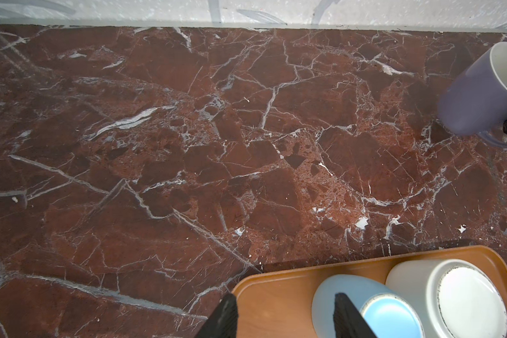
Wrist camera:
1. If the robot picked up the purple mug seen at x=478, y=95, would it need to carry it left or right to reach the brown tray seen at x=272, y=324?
left
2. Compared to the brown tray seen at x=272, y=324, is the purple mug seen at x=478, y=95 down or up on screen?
up
